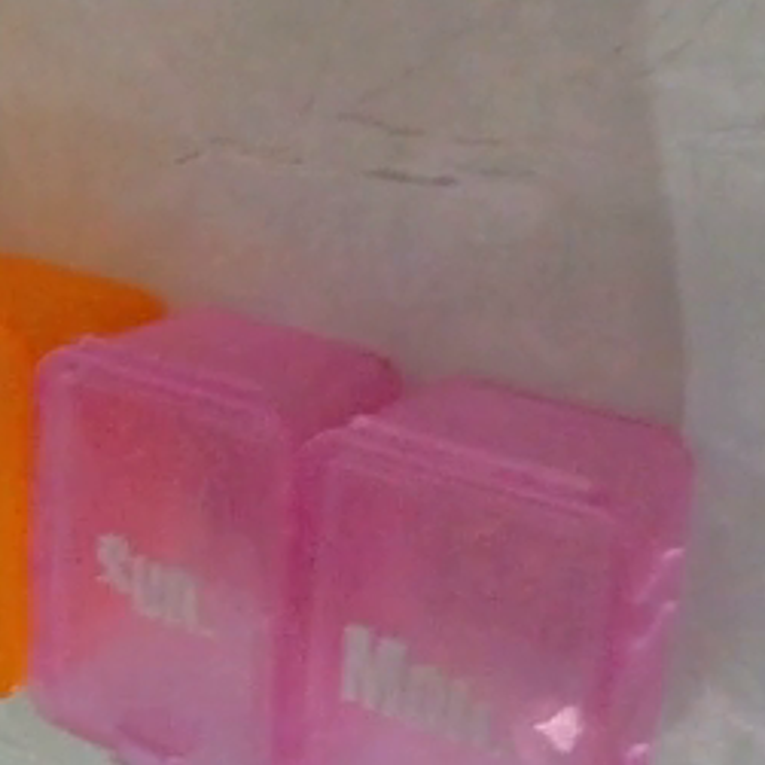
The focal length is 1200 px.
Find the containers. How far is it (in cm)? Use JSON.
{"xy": [239, 601], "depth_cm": 9.6}
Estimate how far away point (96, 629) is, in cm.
10.4
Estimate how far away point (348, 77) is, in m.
0.11
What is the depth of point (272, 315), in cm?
12.2
